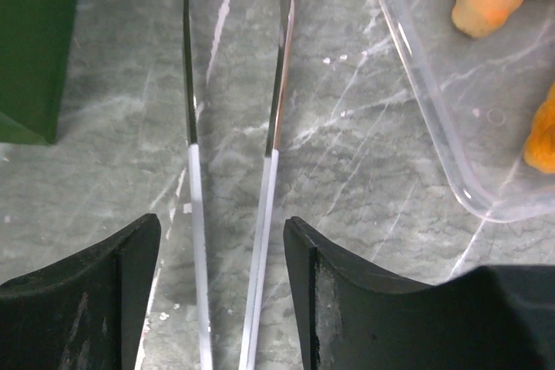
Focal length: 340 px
How far away is the long thin silver tweezers at (x=263, y=220) from the hand's fingertips (cm)? Return JSON.
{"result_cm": 4.5}

